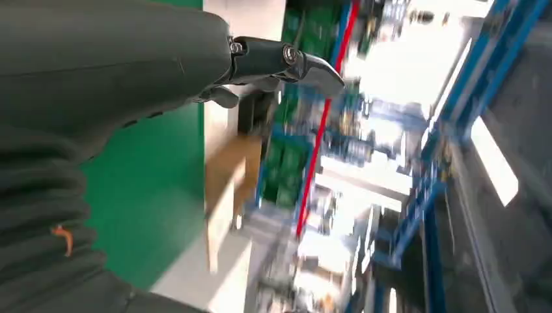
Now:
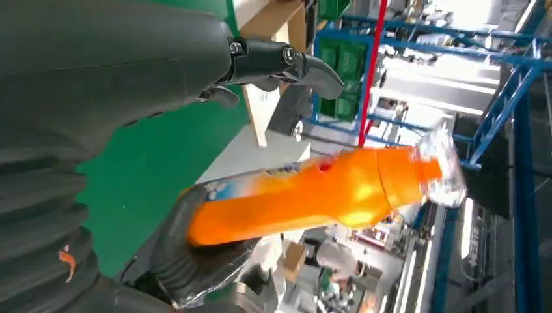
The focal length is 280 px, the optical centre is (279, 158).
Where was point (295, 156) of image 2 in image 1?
[237, 252]
